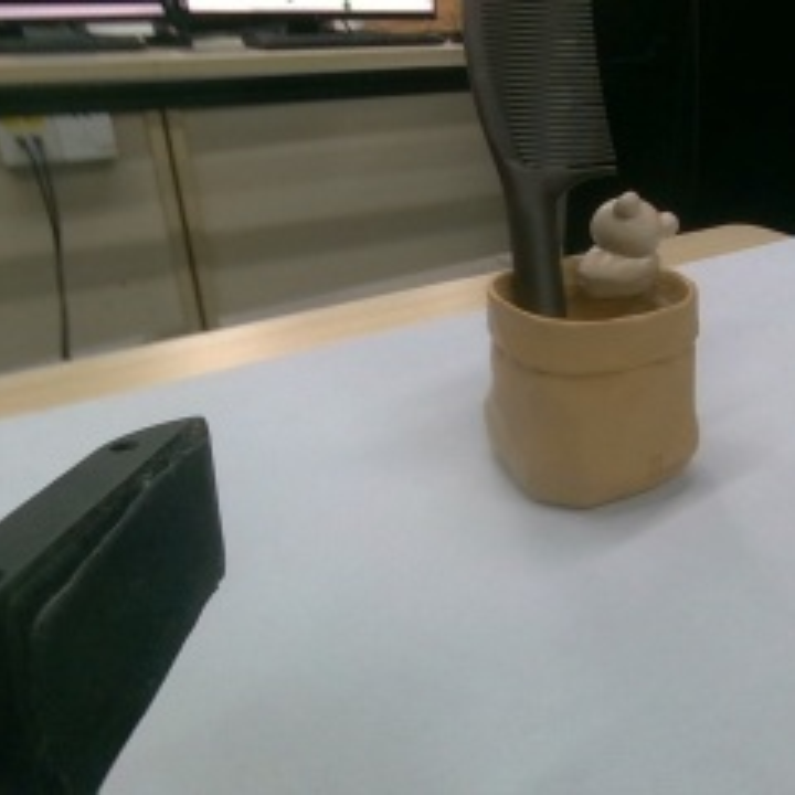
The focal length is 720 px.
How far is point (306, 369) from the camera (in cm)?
36.6
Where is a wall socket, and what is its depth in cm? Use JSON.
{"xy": [77, 137], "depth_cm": 114.7}
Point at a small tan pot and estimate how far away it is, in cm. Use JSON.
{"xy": [587, 409], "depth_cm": 24.6}
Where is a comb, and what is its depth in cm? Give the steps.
Location: (528, 38)
Endpoints: (496, 162), (610, 144)
Apparent size = sqrt((610 - 496)^2 + (162 - 144)^2) = 115 px
Physical size ≈ 4.6 cm
Depth = focal length * physical size / apparent size = 720 * 4.6 / 115 = 28.8 cm
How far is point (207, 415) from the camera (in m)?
0.325
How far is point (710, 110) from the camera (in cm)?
136.3
